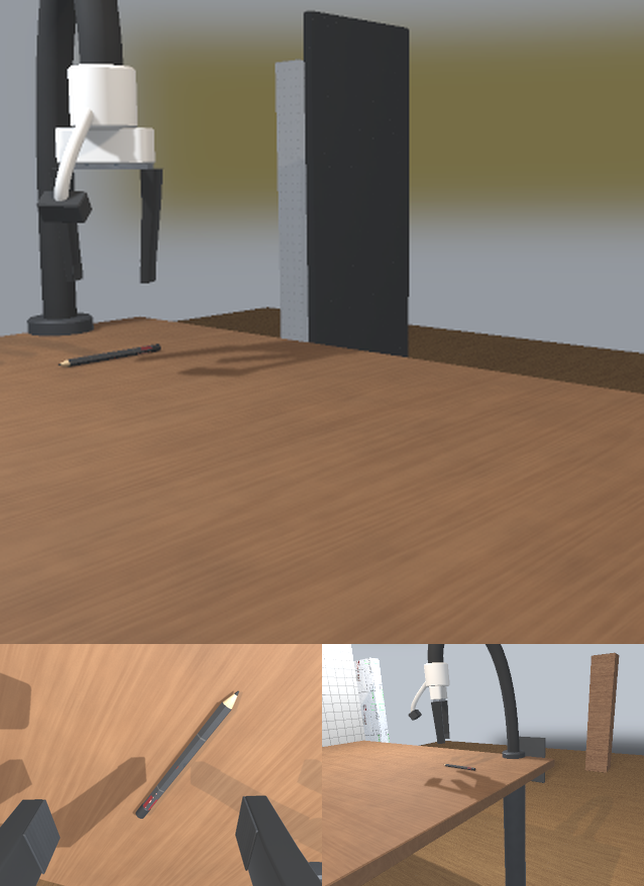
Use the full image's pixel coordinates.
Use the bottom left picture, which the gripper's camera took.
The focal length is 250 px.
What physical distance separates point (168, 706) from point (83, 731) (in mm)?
67

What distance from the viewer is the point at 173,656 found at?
16.1 centimetres

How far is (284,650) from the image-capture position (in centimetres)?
15.8

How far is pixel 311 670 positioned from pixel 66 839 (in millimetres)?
263

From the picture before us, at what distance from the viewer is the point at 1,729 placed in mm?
191

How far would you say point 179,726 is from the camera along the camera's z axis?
0.190 metres

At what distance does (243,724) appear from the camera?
189 mm

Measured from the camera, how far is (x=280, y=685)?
0.171 metres

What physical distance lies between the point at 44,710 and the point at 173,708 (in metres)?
0.092

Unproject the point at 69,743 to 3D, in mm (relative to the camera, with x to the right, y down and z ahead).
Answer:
(-71, -16, 198)

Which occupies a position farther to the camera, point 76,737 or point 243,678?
point 76,737

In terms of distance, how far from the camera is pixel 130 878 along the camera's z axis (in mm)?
307

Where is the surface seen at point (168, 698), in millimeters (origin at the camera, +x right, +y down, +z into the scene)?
(5, -47, 177)

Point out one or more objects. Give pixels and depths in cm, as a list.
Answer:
- pencil (188,754): 19.4 cm

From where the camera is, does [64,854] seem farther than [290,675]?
Yes

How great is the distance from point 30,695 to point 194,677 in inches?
4.44

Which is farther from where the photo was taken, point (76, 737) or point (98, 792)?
point (98, 792)

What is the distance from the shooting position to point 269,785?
8.78 inches
